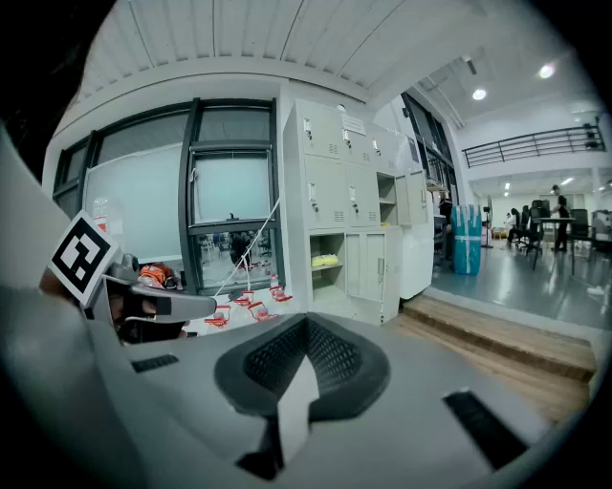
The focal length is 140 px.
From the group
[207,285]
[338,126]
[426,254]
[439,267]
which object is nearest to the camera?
[338,126]

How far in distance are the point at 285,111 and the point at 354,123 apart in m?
0.80

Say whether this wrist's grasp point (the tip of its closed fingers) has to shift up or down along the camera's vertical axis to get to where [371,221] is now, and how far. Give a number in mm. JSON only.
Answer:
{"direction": "up", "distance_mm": 208}

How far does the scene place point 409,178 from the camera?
0.95m

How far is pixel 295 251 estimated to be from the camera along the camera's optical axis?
0.99 meters

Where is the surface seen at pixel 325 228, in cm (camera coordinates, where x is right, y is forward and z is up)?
(11.7, 84.3, 8.3)

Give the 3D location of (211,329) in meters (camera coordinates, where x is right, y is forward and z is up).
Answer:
(-0.543, 0.671, -0.500)

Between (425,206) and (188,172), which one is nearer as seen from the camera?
(425,206)

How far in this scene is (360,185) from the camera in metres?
0.92

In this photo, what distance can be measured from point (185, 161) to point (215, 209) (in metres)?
0.56

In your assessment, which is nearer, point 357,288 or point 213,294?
point 357,288

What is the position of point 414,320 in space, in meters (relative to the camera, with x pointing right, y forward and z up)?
(0.990, 1.035, -0.710)

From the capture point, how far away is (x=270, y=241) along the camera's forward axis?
157.5 centimetres

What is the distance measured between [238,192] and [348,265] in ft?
4.04

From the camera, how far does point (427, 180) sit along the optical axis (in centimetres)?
202.7

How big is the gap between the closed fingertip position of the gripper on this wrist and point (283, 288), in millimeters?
1402

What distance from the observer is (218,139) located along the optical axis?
1.14m

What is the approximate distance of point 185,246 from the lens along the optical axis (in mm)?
1091

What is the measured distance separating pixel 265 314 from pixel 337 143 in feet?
3.85

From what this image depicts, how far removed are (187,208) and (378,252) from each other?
159.5 centimetres

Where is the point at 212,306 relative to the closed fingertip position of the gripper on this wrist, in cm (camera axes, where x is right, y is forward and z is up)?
(-11.0, 4.7, -2.7)

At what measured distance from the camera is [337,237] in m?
1.01

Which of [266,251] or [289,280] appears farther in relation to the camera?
[266,251]

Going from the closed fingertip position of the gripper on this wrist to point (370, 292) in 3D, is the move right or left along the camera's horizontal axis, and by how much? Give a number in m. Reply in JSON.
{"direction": "right", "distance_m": 0.404}

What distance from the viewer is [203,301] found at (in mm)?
143

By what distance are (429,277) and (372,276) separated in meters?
1.06

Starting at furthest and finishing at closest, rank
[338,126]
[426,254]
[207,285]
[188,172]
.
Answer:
[207,285], [426,254], [188,172], [338,126]
